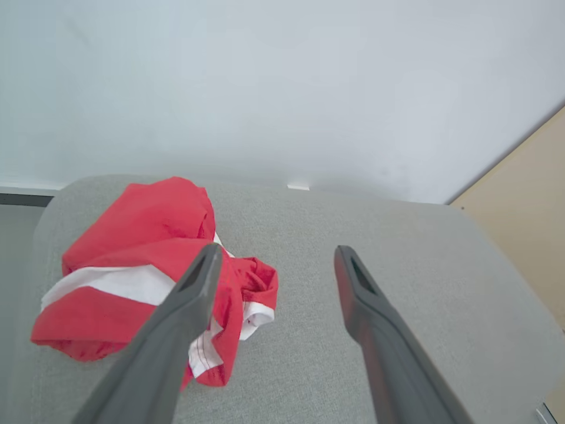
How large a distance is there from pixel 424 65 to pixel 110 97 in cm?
55.9

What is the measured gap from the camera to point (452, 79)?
587 millimetres

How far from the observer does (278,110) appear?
1.844 ft

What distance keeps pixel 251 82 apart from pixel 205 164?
194 millimetres

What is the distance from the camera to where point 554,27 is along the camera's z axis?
541 mm

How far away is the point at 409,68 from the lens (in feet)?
1.808

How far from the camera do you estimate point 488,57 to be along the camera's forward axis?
0.567m

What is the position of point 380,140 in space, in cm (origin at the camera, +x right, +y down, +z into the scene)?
(22.3, -16.3, 67.3)

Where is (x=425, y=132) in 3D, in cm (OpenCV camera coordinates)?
(33.2, -18.6, 68.3)

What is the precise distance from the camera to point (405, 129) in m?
0.664

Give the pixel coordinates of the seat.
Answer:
(435, 276)

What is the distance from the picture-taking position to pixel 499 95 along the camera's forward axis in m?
0.645

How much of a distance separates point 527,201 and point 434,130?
36.1 centimetres

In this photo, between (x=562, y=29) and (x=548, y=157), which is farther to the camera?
(x=548, y=157)

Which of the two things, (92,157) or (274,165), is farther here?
(274,165)

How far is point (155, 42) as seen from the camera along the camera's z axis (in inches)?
17.11

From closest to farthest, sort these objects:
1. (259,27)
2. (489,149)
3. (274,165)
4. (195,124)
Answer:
1. (259,27)
2. (195,124)
3. (274,165)
4. (489,149)

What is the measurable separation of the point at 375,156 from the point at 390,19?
0.974 feet
